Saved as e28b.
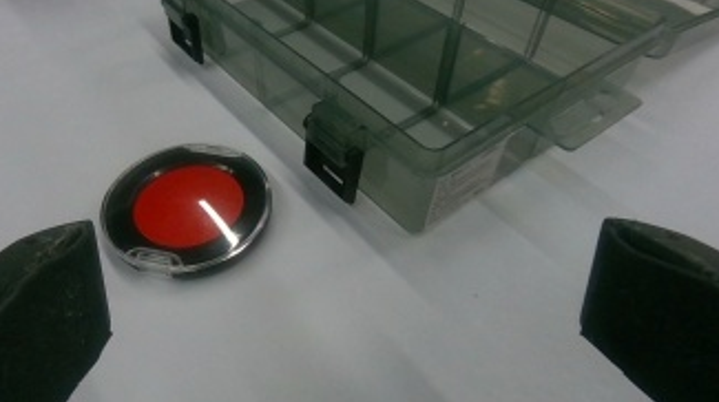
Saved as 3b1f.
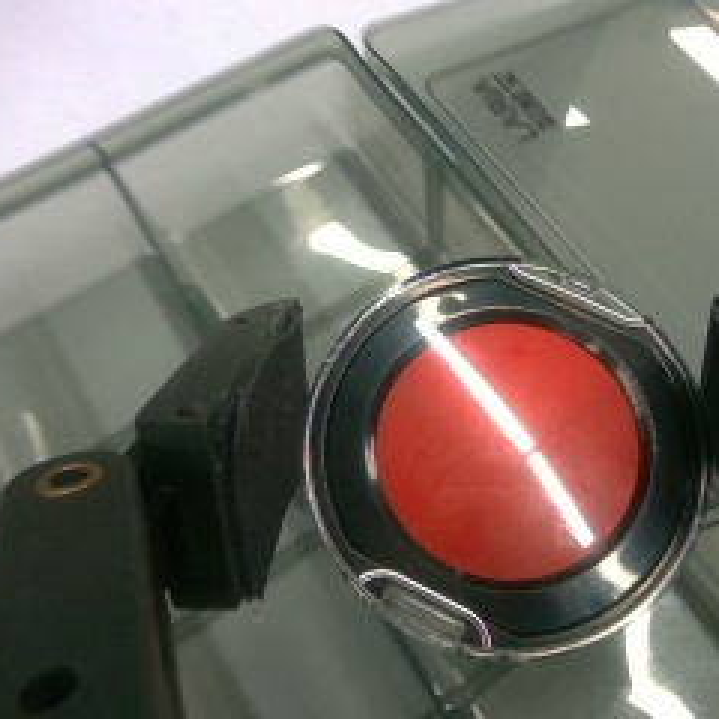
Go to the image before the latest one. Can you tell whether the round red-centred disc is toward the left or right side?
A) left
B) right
A
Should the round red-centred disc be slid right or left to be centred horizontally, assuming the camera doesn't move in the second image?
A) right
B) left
B
